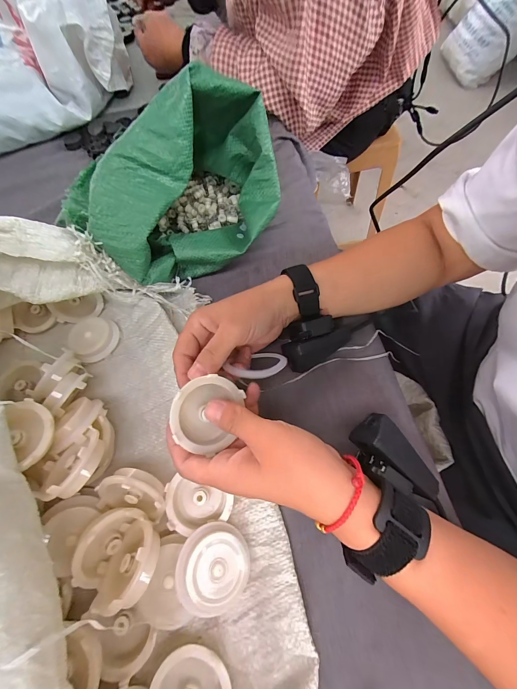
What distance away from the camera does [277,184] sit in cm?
33.2

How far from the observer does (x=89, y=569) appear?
21.7 centimetres

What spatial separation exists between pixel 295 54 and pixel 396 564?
0.651 metres

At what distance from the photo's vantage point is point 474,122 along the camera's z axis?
0.196m

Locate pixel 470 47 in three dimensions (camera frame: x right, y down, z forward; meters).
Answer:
(1.133, -1.587, 1.476)

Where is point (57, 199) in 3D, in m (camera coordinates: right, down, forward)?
(-0.326, -0.235, 0.448)

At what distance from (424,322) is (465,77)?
6.606 ft

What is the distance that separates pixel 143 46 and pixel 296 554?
0.847m

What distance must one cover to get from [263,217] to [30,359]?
1.097 ft

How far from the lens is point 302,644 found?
0.641 ft

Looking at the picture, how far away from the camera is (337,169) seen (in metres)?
0.650

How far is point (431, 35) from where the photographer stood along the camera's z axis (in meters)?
0.516

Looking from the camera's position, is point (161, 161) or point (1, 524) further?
point (161, 161)

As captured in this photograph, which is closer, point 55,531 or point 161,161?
point 55,531

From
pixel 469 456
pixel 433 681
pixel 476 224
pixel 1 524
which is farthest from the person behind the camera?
pixel 469 456

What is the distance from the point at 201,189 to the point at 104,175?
0.162 meters

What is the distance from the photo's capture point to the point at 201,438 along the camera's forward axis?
0.217 metres

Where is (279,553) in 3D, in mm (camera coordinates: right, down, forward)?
(17, 170, 224)

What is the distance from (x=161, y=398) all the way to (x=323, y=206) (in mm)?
1385

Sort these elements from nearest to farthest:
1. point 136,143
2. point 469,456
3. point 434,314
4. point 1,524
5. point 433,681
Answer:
point 1,524 → point 433,681 → point 136,143 → point 469,456 → point 434,314

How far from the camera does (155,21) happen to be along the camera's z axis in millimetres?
478

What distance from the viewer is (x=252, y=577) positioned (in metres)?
0.224

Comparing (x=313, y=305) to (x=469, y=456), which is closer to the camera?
(x=313, y=305)
